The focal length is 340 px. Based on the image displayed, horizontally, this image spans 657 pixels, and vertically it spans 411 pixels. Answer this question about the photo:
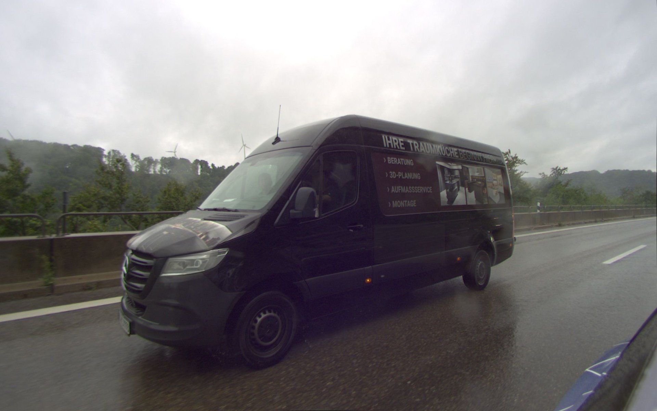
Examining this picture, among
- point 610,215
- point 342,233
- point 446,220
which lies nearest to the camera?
point 342,233

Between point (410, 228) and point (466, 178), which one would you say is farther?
point (466, 178)

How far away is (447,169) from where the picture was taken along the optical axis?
17.3 feet

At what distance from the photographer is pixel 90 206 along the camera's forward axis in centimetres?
1215

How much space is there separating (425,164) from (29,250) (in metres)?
6.61

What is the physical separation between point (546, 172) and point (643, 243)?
4713 cm

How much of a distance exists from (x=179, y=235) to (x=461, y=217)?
413 cm

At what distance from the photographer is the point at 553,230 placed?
17.5 metres

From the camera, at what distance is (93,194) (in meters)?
12.2

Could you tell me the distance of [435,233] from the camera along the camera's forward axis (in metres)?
4.74

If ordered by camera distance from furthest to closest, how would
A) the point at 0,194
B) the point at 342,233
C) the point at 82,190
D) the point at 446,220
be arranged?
1. the point at 82,190
2. the point at 0,194
3. the point at 446,220
4. the point at 342,233

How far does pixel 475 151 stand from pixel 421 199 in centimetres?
187

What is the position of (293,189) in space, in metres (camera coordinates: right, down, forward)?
(-0.49, -0.18, 5.36)

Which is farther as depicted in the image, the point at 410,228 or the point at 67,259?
the point at 67,259

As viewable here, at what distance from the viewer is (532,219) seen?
1980 cm

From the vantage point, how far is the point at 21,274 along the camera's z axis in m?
5.66

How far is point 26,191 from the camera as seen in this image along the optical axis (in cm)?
1108

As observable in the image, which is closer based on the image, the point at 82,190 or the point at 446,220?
the point at 446,220

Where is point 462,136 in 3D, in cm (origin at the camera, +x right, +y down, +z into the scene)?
(225, -102, 551)

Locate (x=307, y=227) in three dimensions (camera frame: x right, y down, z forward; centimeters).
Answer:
(-16, 25, 332)

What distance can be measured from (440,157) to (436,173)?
288mm

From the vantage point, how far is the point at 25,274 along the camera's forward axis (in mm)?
5692

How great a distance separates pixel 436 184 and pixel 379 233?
59.8 inches
